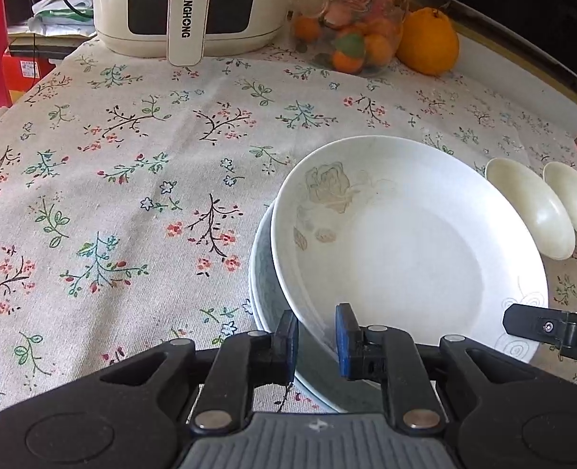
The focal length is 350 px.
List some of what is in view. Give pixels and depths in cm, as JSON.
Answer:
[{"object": "counter", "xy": [105, 178], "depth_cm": 22.5}]

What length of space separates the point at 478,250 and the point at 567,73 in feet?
1.788

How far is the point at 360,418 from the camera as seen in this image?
60 mm

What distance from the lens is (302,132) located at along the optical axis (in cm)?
29.6

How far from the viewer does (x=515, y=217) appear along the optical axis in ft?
0.636

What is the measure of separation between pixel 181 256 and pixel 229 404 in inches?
6.10

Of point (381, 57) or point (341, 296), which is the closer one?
point (341, 296)

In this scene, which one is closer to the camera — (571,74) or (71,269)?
(71,269)

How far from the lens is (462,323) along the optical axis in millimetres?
179

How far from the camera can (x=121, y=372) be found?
0.076m

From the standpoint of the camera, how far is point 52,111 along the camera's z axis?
256 mm

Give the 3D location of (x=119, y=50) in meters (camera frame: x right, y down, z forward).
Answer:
(-0.188, -0.198, 0.315)

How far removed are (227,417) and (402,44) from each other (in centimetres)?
48.7

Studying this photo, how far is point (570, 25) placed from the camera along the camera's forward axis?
34.4 centimetres

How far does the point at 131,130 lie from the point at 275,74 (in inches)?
6.13

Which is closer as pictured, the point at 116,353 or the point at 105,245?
the point at 116,353

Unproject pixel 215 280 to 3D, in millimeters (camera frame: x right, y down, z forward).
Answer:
(-44, 27, 204)

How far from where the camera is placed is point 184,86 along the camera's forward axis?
0.301 meters
